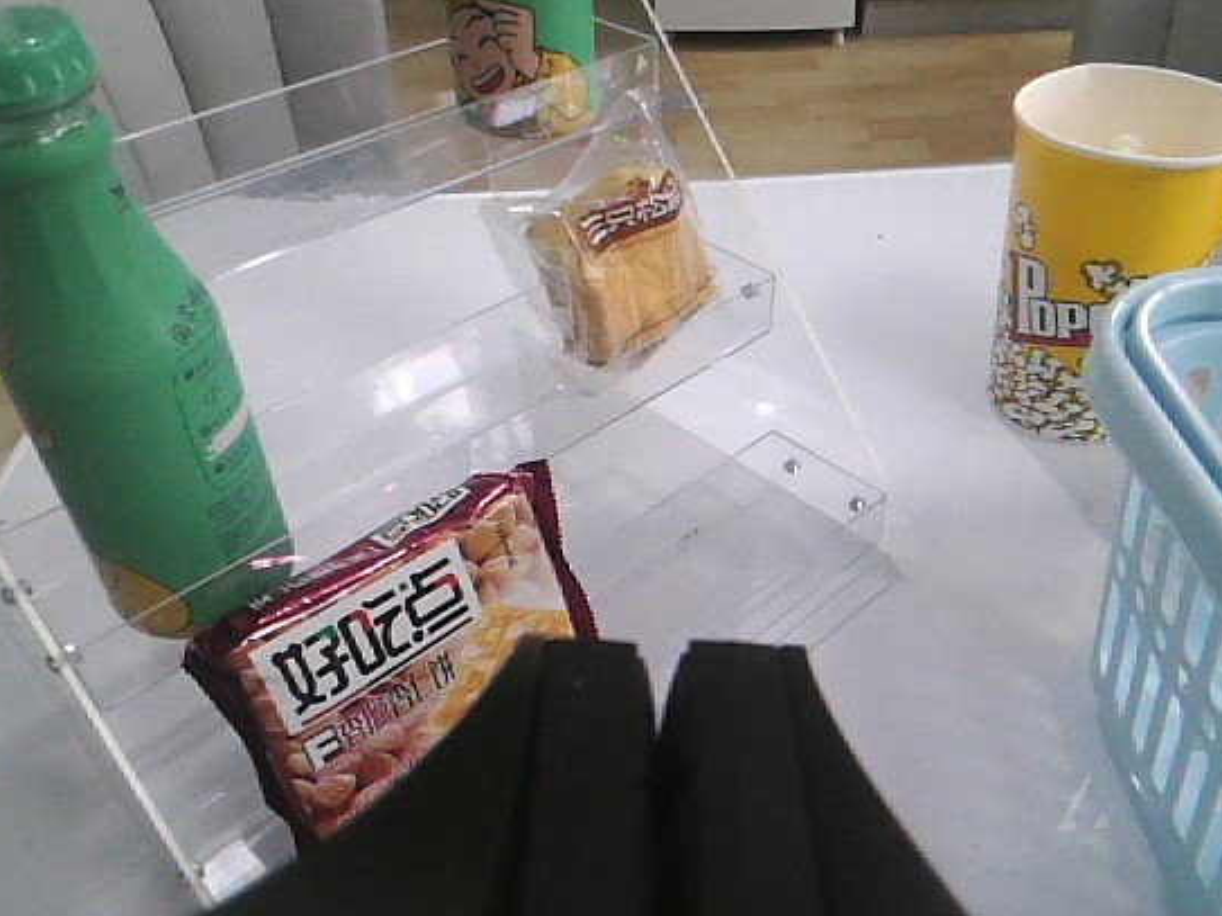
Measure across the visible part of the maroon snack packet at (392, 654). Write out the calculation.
Physical size ≈ 13.2 cm
Edges: (245, 745), (560, 552)
Size in the image = √((560 − 245)² + (745 − 552)²) = 369 px
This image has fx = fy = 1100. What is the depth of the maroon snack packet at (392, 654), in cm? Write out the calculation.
Distance = focal length × physical size / size in the image = 1100 × 13.2 / 369 = 39.3 cm
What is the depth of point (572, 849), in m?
0.081
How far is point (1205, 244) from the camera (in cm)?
54.4
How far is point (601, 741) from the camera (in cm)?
9.5
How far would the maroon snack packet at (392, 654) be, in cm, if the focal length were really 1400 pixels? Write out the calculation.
Distance = focal length × physical size / size in the image = 1400 × 13.2 / 369 = 50.1 cm
